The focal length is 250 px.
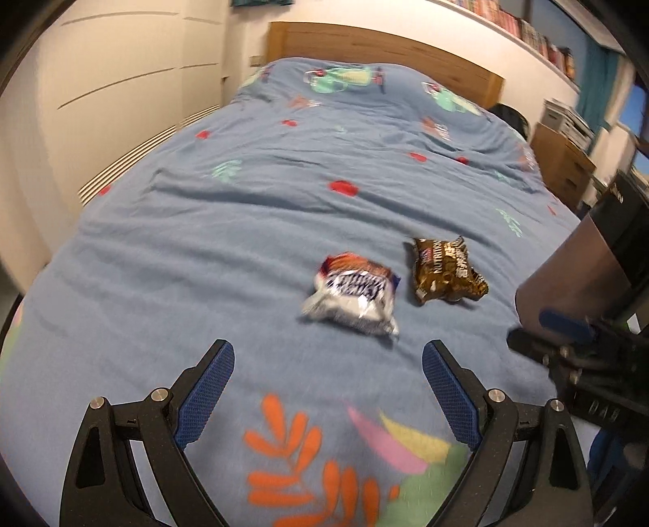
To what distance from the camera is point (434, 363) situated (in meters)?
0.097

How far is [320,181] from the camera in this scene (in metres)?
0.352

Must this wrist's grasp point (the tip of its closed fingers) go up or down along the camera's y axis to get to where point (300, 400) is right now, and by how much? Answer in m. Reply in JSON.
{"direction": "down", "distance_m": 0.057}

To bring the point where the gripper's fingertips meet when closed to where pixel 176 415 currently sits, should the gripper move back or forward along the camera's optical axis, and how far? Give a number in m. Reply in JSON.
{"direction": "back", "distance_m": 0.071}

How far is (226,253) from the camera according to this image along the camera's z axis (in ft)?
0.801

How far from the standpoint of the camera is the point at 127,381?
0.475ft

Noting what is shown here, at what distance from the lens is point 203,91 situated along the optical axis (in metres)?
0.995

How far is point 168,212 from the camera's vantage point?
10.97 inches

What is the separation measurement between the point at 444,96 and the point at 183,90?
123.2 cm

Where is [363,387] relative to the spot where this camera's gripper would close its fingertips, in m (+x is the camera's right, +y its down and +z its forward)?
(0.029, 0.053, 0.045)

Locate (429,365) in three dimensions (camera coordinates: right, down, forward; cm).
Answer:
(4.8, 4.2, 10.2)

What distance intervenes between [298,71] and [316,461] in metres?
1.338

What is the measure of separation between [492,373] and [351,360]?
0.482ft

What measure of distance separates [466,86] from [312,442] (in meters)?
1.907

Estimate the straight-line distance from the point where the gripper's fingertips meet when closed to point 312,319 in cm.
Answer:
7.9

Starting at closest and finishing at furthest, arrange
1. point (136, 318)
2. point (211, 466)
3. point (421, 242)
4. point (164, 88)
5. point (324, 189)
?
point (211, 466), point (136, 318), point (421, 242), point (324, 189), point (164, 88)

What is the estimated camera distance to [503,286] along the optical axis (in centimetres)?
27.6

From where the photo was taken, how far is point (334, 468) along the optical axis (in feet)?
0.440

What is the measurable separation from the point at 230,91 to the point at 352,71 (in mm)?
958

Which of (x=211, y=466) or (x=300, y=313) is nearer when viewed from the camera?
(x=211, y=466)

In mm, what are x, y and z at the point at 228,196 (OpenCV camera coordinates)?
(-132, -105, 309)

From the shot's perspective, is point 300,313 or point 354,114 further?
point 354,114

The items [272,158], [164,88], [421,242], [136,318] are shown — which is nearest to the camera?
[136,318]

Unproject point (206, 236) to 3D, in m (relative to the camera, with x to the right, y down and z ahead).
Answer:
(-0.133, -0.042, 0.255)

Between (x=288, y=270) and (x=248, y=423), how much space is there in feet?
0.475

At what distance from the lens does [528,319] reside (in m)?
0.240

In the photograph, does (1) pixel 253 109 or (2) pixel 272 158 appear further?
(1) pixel 253 109
